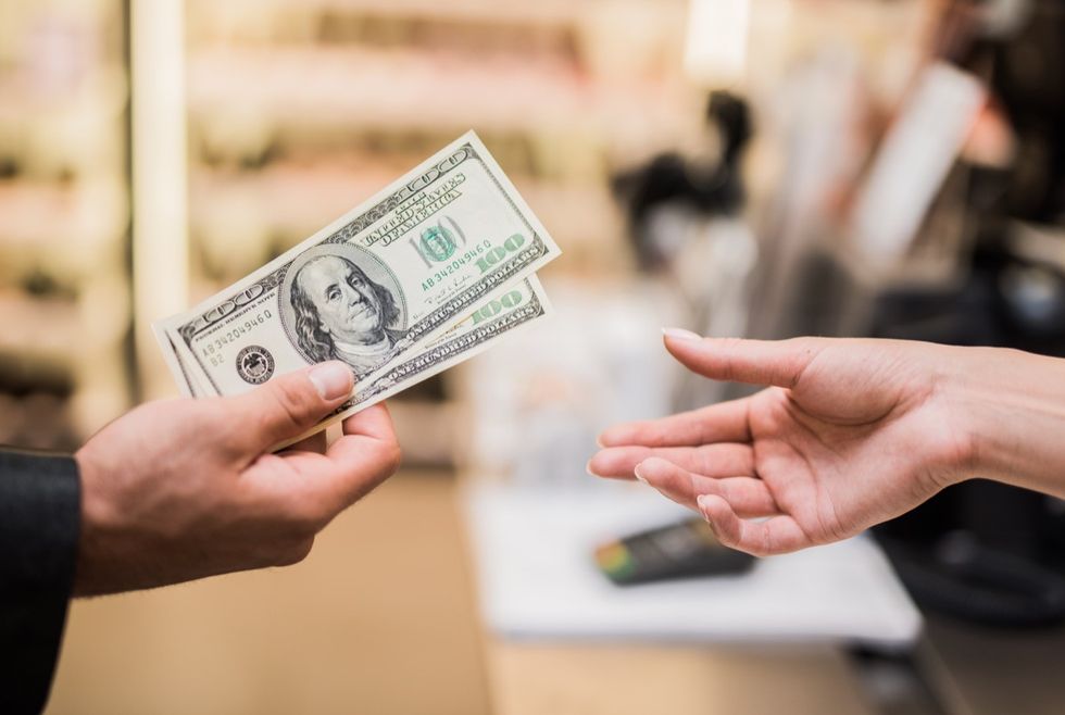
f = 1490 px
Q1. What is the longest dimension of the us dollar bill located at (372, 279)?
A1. roughly 162 millimeters

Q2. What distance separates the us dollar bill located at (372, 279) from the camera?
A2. roughly 631 millimeters

